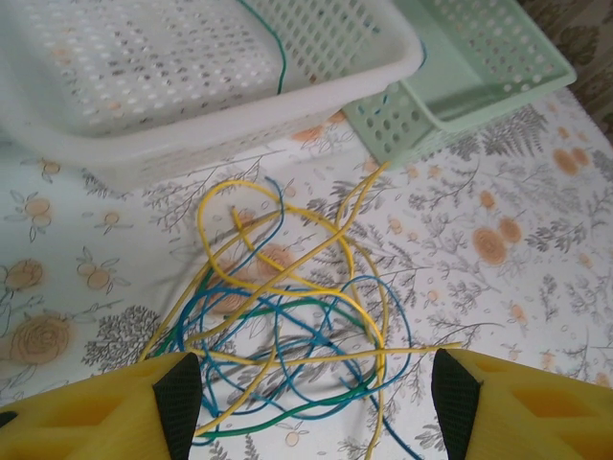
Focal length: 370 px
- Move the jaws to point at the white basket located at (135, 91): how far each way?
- left 5.4 in, up 1.7 in
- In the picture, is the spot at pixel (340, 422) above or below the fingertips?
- below
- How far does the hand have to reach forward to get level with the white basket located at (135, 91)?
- 9.3 in
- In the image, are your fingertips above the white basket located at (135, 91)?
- no
